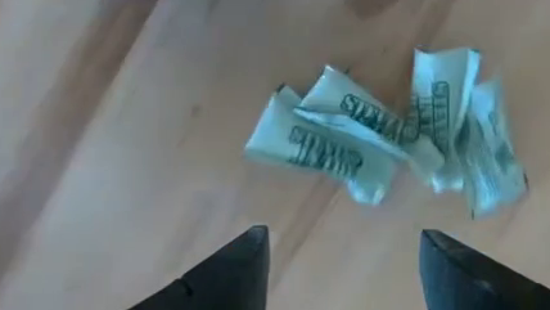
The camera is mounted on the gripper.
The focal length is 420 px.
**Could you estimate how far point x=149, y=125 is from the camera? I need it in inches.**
About 6.7 in.

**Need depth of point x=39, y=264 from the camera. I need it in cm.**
About 17.9 cm.

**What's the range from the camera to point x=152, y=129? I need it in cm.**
About 17.1 cm.

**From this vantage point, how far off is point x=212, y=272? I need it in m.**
About 0.081 m.

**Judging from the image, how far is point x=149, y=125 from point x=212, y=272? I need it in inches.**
About 4.0 in.

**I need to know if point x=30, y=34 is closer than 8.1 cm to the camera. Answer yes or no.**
No.

